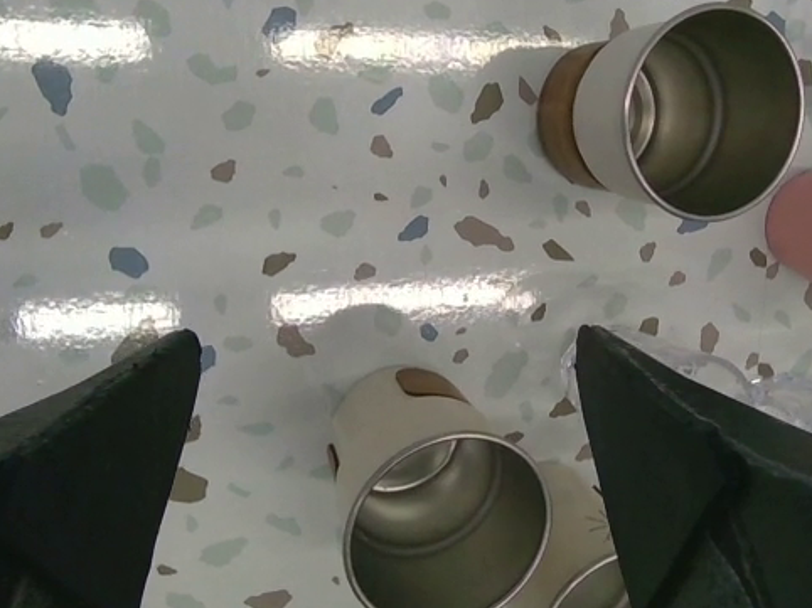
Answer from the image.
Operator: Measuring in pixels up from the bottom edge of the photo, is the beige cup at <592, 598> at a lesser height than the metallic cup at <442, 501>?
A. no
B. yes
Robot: B.
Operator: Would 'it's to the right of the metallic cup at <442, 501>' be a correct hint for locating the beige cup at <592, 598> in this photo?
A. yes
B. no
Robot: A.
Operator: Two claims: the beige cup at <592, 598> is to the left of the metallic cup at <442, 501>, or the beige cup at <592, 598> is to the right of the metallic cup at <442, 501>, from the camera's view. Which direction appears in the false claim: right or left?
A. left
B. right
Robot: A.
